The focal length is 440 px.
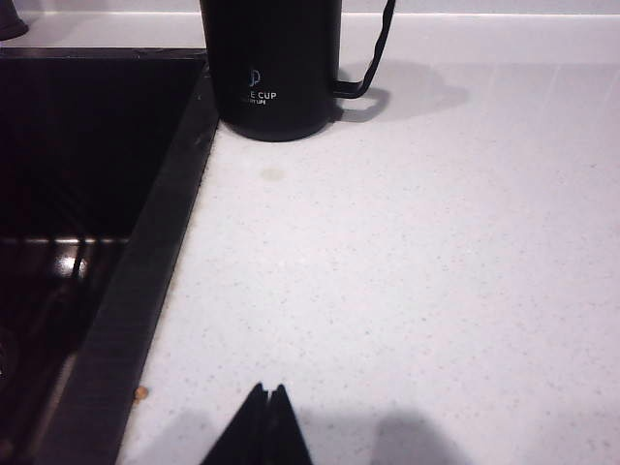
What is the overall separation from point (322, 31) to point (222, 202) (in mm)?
107

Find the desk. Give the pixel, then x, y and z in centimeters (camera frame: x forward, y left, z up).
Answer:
(436, 243), at (21.6, -5.9, -0.6)

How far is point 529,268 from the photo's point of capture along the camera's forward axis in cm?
20.4

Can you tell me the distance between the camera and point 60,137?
415mm

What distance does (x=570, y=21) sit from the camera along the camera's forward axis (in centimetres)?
47.7

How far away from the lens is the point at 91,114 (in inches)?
15.80

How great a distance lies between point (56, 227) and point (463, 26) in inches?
18.51

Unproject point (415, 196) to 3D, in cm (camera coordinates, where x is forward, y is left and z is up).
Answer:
(24.5, -5.5, 1.9)

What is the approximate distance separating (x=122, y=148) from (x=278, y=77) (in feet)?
0.79

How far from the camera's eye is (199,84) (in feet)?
1.10

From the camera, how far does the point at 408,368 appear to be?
16.5cm

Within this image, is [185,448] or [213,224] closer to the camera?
[185,448]

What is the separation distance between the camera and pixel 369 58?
39.4 cm

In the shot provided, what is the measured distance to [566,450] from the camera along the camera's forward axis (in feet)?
0.47

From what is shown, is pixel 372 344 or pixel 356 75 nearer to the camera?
pixel 372 344

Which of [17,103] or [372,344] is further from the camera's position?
[17,103]

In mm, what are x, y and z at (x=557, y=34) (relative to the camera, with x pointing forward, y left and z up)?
(445, -244, 198)

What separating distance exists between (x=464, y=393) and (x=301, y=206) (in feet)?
0.40

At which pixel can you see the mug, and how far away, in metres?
[282,68], 0.244 metres
